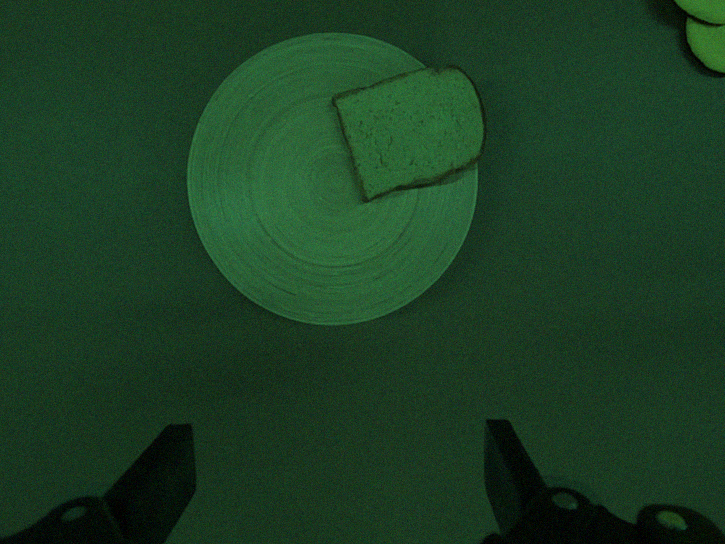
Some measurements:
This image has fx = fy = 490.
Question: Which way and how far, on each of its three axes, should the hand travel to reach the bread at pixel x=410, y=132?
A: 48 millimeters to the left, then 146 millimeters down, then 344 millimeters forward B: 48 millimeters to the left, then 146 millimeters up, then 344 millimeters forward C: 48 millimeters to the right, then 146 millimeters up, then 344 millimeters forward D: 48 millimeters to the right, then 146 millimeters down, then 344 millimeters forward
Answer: C

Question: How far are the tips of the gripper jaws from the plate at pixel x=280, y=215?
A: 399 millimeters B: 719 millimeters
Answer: A

